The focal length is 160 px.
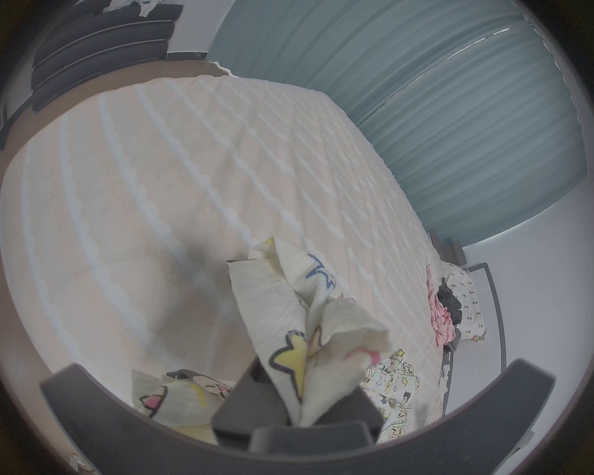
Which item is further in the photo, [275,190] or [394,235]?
[394,235]

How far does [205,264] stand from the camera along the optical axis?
0.517 ft

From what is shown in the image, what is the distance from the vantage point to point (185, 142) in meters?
0.19

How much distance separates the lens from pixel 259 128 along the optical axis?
296 mm

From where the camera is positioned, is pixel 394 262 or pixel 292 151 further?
pixel 394 262

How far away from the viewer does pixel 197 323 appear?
131 mm

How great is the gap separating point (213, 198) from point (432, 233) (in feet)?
6.62

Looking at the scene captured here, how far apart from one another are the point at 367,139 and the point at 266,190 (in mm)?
1268

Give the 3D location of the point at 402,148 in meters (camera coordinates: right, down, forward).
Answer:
(0.844, -0.709, 1.023)

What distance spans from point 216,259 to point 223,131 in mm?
225

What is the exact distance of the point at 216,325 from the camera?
0.14m

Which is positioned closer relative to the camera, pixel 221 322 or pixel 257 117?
pixel 221 322

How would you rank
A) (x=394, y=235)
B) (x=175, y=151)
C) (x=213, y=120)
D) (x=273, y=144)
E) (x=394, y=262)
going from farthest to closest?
1. (x=394, y=235)
2. (x=394, y=262)
3. (x=273, y=144)
4. (x=213, y=120)
5. (x=175, y=151)

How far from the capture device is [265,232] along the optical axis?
21.8 centimetres

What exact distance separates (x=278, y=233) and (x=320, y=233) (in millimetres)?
86

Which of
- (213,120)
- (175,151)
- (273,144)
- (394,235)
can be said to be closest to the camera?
(175,151)

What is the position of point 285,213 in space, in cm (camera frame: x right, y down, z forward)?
(-1.8, -3.8, 25.1)

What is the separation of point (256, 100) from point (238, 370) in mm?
547

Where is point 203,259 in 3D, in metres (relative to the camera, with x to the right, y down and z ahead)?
(-0.101, 0.024, 0.158)

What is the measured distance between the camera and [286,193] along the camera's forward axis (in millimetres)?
270

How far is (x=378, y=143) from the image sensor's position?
1082 millimetres

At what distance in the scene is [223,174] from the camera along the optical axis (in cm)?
20.9

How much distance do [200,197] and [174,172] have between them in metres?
0.05
